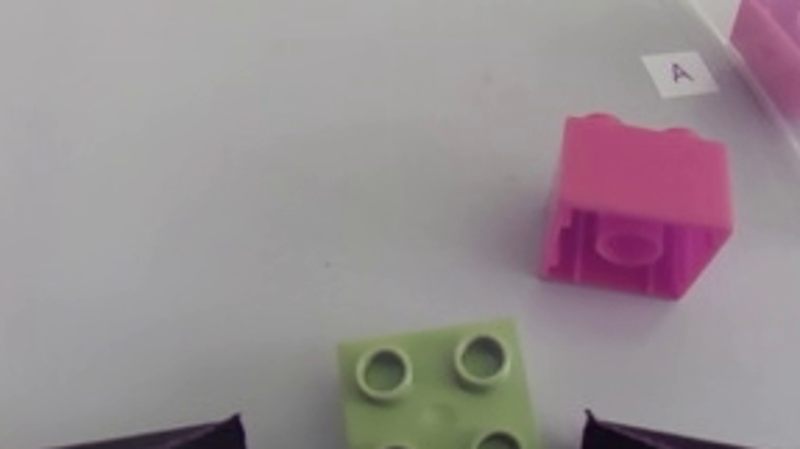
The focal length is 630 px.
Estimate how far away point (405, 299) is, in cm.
13.1
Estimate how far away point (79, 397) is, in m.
0.126
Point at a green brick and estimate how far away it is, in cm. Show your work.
Pixel: (447, 414)
Edge pixels: (348, 435), (530, 408)
Size in the image = √((530 − 348)² + (435 − 408)²) = 184 px
Actual size ≈ 2.9 cm
Distance = focal length × actual size ÷ size in the image = 630 × 2.9 ÷ 184 = 9.9 cm
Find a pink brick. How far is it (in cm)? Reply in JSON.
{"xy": [639, 232], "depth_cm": 10.8}
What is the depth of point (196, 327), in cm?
13.1
